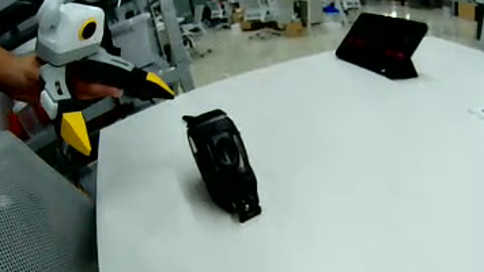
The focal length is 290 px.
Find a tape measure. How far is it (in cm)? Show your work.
Position in the image: (220, 159)
Edges: (204, 113), (245, 219)
Span in the image = √((245 - 204)² + (219 - 113)²) = 114 px
Actual span ≈ 11.3 cm
Depth = focal length × actual span / span in the image = 290 × 11.3 / 114 = 28.7 cm
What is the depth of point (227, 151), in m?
0.269
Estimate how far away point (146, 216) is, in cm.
30.4
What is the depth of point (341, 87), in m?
0.498
